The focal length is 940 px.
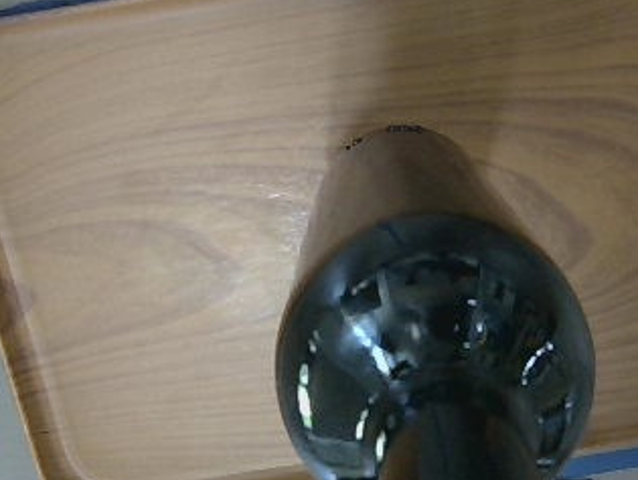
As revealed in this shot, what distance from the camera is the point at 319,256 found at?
0.769 ft

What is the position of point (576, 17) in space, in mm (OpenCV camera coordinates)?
(102, -88, 362)

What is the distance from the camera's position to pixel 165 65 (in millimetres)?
378

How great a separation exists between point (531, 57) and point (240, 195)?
132 millimetres

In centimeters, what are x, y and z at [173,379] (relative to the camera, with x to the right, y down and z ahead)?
(-6.3, 6.1, 42.0)

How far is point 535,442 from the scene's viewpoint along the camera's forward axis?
0.200 metres

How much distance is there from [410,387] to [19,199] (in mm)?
253

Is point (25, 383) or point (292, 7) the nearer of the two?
point (292, 7)

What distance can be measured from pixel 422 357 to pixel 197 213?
0.214 m

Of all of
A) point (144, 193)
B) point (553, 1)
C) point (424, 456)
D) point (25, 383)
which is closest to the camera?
point (424, 456)

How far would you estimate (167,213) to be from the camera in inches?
15.62

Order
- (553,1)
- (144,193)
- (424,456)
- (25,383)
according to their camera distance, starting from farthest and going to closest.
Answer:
(25,383) > (144,193) > (553,1) > (424,456)

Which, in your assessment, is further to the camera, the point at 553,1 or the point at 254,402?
the point at 254,402

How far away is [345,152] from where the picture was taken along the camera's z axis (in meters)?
0.375

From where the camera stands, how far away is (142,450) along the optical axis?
43.2cm

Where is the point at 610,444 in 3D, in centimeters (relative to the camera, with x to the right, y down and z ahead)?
(13.0, 9.1, 41.3)

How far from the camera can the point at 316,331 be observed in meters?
0.215

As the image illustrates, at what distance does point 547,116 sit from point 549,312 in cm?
18.1

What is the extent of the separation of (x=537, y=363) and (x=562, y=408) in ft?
0.042

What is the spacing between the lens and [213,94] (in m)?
0.381

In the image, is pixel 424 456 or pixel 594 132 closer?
pixel 424 456

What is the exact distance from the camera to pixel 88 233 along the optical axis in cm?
40.1

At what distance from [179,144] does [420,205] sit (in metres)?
0.173
